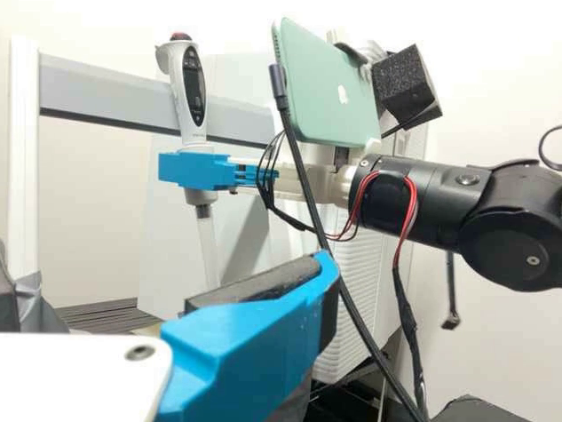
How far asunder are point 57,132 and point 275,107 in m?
0.53

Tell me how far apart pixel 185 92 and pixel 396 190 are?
0.764ft

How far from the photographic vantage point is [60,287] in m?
0.81

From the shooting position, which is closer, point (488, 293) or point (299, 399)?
point (299, 399)

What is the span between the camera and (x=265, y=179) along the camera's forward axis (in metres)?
0.33

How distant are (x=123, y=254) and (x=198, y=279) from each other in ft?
1.19

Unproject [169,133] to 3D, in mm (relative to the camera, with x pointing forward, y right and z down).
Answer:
(404, -116, -80)

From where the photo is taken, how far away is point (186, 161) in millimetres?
366

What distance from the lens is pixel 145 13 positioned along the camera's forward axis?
847 millimetres

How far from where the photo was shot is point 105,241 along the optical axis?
0.86 meters

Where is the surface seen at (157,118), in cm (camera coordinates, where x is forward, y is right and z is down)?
(38.7, -12.3, -9.2)

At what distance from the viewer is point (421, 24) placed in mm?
723

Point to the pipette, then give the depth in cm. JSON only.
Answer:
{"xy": [193, 86], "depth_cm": 39.2}

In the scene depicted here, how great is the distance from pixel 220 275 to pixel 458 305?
0.43 meters

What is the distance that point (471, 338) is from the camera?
68.3cm

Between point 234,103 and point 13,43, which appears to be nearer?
point 13,43

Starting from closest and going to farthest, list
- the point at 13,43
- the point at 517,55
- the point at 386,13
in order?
the point at 13,43, the point at 517,55, the point at 386,13

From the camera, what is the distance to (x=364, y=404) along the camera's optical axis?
2.344 ft
